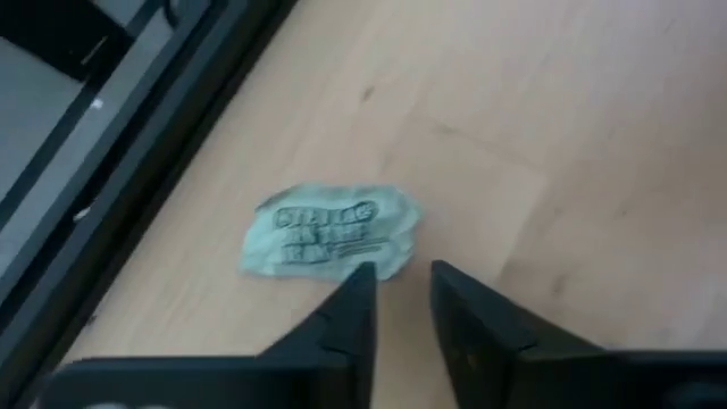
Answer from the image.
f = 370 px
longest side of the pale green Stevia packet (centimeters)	5.3
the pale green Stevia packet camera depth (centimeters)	11.4
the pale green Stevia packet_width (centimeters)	2.9
